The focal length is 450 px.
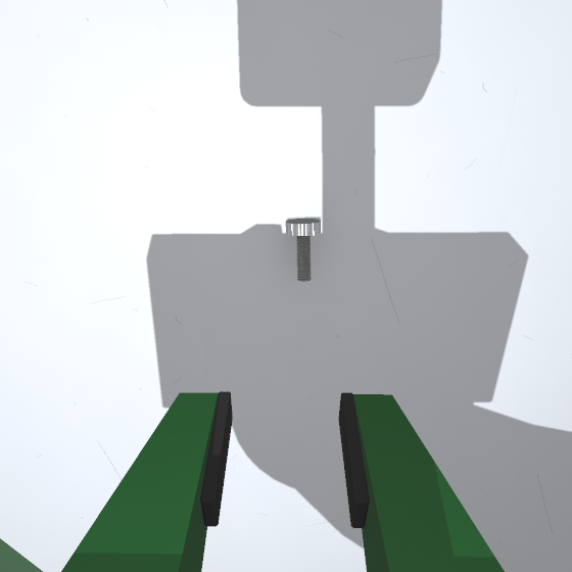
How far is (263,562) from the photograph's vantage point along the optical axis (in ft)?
1.076

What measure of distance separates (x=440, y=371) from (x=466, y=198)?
11.0cm

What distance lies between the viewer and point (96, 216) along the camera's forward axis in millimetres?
248

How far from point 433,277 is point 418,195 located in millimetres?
50

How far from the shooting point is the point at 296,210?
254 millimetres

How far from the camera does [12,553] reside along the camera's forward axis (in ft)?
3.449

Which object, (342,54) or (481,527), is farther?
(481,527)

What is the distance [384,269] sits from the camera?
0.267 metres

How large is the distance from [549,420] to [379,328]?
0.141 m

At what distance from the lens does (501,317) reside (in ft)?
0.924

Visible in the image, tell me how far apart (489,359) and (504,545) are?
15.9cm

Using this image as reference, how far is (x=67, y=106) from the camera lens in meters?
0.231

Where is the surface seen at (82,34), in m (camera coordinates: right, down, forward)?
(-0.100, -0.124, 0.221)

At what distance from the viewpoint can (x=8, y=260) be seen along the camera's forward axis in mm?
252

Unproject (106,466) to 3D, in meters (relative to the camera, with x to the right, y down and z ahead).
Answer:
(-0.118, 0.118, 0.295)

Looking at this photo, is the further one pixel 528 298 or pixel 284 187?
pixel 528 298

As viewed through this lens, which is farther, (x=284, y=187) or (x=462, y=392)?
(x=462, y=392)
